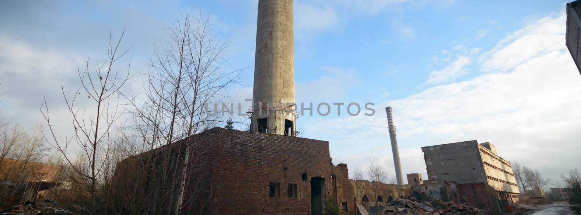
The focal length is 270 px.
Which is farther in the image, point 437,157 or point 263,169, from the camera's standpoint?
point 437,157

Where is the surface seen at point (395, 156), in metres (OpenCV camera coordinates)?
(20.95, 9.90, 54.72)

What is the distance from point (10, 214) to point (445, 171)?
36.6m

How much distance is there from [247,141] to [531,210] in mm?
35590

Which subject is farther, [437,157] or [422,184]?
[437,157]

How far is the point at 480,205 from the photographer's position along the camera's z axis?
24.8 metres

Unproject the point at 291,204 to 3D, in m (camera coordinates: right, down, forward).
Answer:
(0.03, 4.15, 11.70)

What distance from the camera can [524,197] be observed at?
2132 inches

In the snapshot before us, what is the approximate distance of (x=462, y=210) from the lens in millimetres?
19656

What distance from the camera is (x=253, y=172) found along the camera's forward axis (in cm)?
1081

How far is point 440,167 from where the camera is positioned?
108ft

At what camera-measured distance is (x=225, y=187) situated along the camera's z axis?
981 cm

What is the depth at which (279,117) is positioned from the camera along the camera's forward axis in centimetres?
1743

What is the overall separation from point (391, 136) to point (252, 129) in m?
45.6

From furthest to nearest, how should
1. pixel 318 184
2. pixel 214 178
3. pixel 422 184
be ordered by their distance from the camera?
pixel 422 184, pixel 318 184, pixel 214 178

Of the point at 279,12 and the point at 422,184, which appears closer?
the point at 279,12

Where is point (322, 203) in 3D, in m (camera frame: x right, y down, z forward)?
(1.60, 4.77, 13.51)

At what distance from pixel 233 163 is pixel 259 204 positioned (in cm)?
190

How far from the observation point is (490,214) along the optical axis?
22.7m

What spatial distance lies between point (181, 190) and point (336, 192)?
10.2 metres

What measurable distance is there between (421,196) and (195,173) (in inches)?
913

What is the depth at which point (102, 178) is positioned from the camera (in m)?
8.22

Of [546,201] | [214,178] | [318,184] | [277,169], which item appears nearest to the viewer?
[214,178]
